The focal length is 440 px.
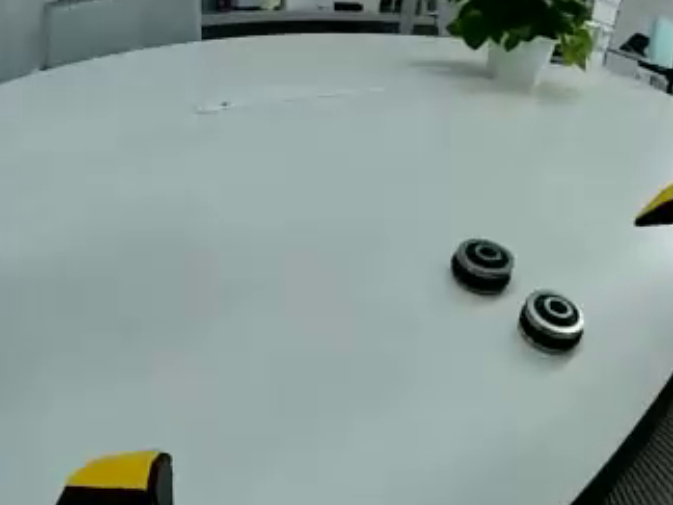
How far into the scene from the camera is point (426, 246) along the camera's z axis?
0.33 metres

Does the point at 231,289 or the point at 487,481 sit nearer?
the point at 487,481

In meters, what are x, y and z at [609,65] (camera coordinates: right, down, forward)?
(1.275, -0.941, 1.697)

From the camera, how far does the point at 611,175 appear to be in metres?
0.49

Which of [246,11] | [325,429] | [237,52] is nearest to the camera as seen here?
[325,429]

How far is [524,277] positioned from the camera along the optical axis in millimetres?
306

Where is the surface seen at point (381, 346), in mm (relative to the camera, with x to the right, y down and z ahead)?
(25, 54, 249)

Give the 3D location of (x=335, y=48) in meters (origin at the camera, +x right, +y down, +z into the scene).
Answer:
(-0.023, -0.492, 0.996)

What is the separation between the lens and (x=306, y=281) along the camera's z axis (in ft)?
0.96

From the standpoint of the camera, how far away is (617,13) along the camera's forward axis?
11.483 ft

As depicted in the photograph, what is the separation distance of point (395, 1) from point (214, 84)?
2.49 metres

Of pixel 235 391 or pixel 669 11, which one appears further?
pixel 669 11

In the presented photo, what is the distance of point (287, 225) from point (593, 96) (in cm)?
97.7

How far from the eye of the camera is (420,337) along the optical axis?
0.26 metres

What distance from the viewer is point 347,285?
29.2cm

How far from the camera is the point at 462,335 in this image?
0.26 metres

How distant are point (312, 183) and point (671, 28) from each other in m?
2.19

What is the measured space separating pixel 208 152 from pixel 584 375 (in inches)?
16.19

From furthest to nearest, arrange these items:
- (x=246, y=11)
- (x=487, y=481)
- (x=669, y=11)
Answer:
(x=669, y=11) → (x=246, y=11) → (x=487, y=481)

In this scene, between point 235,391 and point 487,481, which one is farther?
point 235,391

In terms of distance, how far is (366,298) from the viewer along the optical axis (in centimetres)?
28.2

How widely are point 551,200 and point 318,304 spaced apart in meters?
0.28

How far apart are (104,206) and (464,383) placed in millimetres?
334
